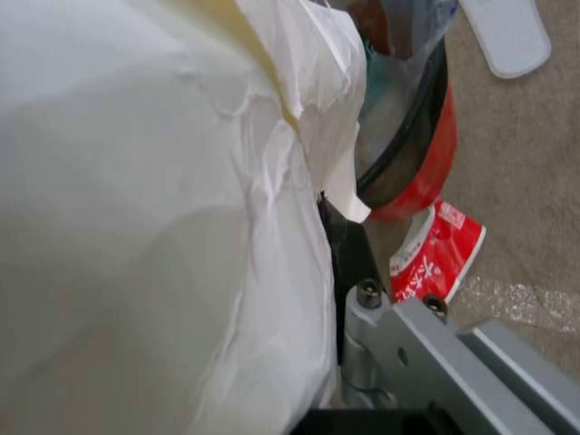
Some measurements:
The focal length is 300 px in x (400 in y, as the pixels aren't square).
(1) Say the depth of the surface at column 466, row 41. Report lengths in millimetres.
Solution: 561 mm.
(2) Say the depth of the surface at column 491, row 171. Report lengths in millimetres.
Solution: 487 mm.
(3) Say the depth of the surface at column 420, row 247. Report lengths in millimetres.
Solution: 489 mm.
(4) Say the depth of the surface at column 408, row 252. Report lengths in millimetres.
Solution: 500 mm.
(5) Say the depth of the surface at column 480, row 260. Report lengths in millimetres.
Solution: 463 mm.
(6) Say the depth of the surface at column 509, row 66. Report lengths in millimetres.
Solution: 510 mm.
